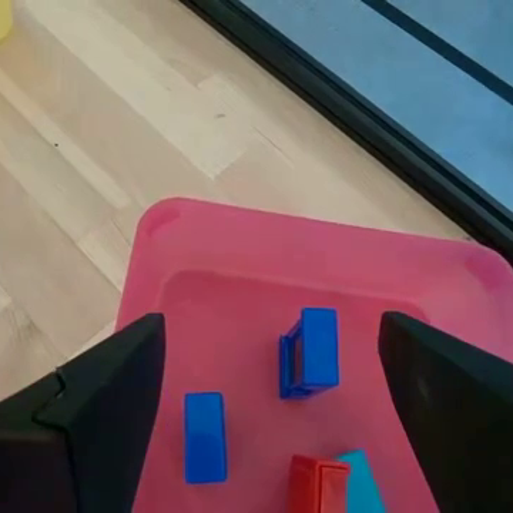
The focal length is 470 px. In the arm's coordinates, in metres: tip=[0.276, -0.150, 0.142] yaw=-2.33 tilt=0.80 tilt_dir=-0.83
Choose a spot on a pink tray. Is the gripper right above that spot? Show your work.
Pink tray: pixel (207, 264)
Spot straight below the gripper: (233, 409)
Error right in the picture ≈ -0.017 m
Error up in the picture ≈ 0.085 m
Picture right, in the arm's axes = (cos(yaw), sin(yaw)) = (cos(-2.33), sin(-2.33)) = (-0.688, -0.725)
Picture up, in the arm's axes = (-sin(yaw), cos(yaw)) = (0.725, -0.688)
Move = error right * picture right + error up * picture up = -0.017 * (-0.688, -0.725) + 0.085 * (0.725, -0.688) = (0.073, -0.046) m
Target = tip + move = (0.276, -0.150) + (0.073, -0.046) = (0.349, -0.196) m
Length of the move = sqrt(0.073^2 + (-0.046)^2) = 0.086 m
Lined up (within 0.02 m)? 0.086 >= 0.02, so no
